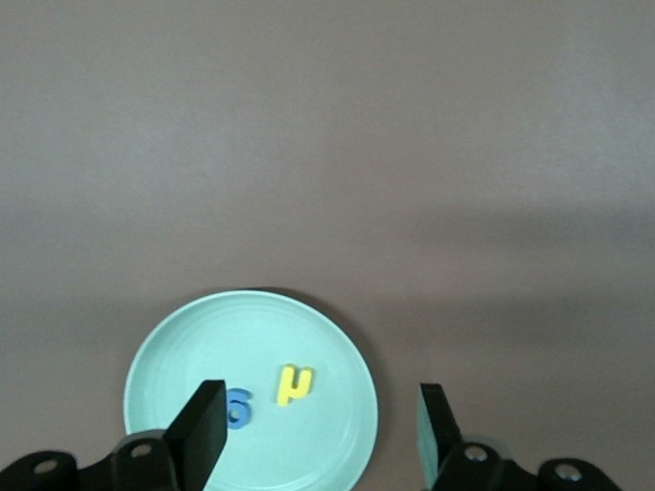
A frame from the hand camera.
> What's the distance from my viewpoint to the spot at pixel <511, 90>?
36.2 cm.
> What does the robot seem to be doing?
Possibly picking up or placing small plastic characters
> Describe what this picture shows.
Two black gripper fingers reach in from the bottom edge over a plain surface, where a round mint-green plate holds a yellow character and a blue character.
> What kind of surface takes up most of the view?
A plain, smooth grayish-brown surface
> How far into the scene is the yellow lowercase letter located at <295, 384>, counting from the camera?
39.5 cm.
